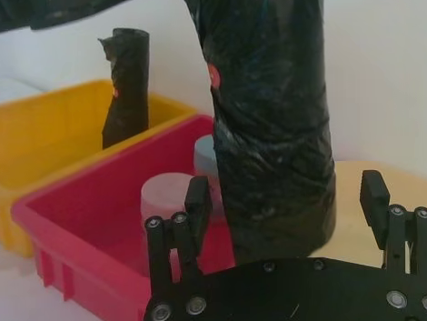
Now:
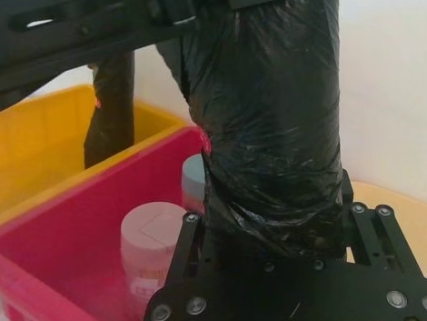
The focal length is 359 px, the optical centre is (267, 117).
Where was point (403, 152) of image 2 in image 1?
[398, 130]
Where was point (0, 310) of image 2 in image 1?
[34, 270]
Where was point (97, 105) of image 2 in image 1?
[115, 94]
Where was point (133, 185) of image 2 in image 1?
[148, 165]
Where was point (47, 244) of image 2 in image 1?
[74, 211]
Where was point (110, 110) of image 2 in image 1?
[127, 98]
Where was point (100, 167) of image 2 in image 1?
[119, 147]
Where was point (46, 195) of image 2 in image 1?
[73, 168]
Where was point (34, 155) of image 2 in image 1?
[55, 144]
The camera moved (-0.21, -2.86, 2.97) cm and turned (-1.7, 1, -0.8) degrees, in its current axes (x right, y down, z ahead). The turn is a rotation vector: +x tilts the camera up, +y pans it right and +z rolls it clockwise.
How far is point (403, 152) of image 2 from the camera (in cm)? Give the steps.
Same point in image 1: (398, 130)
Lens distortion: small
Without the rotation = (398, 130) rotated by (1.7, -1, 0.8) degrees = (391, 121)
Shift in y = 121 - 152 = -31 px
Pixels from centre = 121 - 117 = 4 px
Depth = (focal length * move down - pixels from centre * move ahead) / shift = (359 * (-2.86) - 4 * 2.97) / (-31) = (-1026.74 - 11.88) / (-31) = -1038.62 / (-31) = 33.5 cm
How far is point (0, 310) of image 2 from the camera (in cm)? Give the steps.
Same point in image 1: (34, 270)
Lens distortion: small
Without the rotation = (34, 270) rotated by (1.7, -1, 0.8) degrees = (26, 256)
Shift in y = 256 - 310 = -54 px
Pixels from centre = 256 - 117 = 139 px
Depth = (focal length * move down - pixels from centre * move ahead) / shift = (359 * (-2.86) - 139 * 2.97) / (-54) = (-1026.74 - 412.83) / (-54) = -1439.57 / (-54) = 26.7 cm
